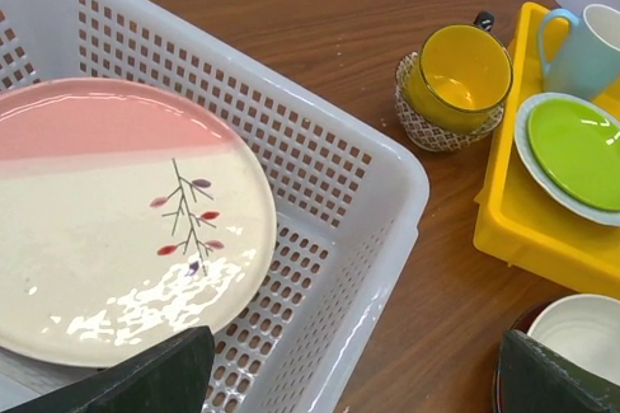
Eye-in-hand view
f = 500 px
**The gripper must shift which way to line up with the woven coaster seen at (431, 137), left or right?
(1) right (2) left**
1

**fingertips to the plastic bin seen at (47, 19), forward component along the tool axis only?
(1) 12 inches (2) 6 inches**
1

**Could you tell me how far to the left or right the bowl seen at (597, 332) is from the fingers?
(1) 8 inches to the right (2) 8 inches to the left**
1

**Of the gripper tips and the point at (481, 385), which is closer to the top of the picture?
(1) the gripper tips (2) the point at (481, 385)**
1

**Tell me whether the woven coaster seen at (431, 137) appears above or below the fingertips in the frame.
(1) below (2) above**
2

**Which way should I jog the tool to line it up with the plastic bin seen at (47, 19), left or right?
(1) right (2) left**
2

